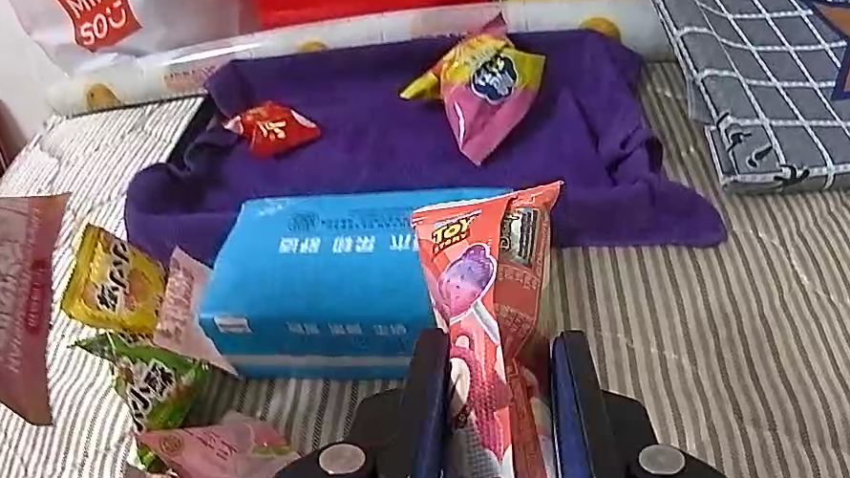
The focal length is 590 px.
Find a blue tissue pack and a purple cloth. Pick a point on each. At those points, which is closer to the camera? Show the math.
Blue tissue pack: pixel (316, 288), depth: about 26.1 cm
Purple cloth: pixel (586, 132), depth: about 41.0 cm
Compare the depths: 26.1 < 41.0
Closer: blue tissue pack
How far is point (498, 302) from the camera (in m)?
0.11
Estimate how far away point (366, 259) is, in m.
0.27
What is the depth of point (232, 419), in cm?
26.0
